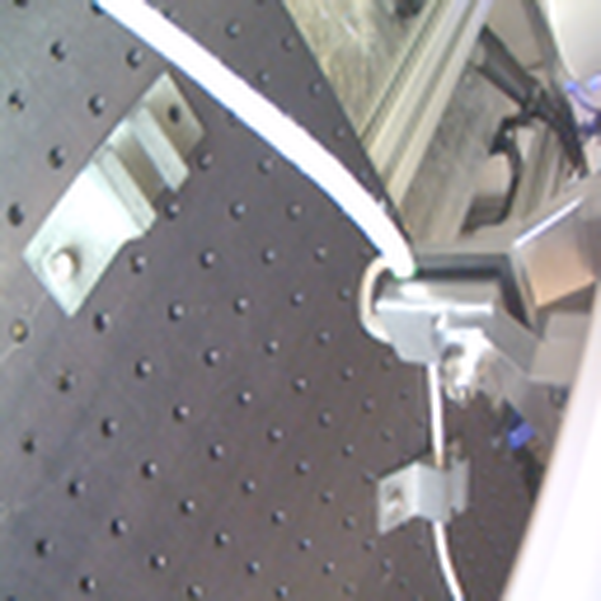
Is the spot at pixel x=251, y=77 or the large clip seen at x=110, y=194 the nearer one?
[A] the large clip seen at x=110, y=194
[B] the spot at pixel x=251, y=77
A
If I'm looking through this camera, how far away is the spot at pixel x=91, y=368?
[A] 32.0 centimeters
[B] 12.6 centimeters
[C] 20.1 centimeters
C
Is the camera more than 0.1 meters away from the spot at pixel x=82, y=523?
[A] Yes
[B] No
A
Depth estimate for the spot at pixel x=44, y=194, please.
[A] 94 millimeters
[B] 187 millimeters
B
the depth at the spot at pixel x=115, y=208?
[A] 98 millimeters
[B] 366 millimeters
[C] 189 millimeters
C
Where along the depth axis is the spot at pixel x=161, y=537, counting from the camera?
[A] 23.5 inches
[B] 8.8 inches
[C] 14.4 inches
B
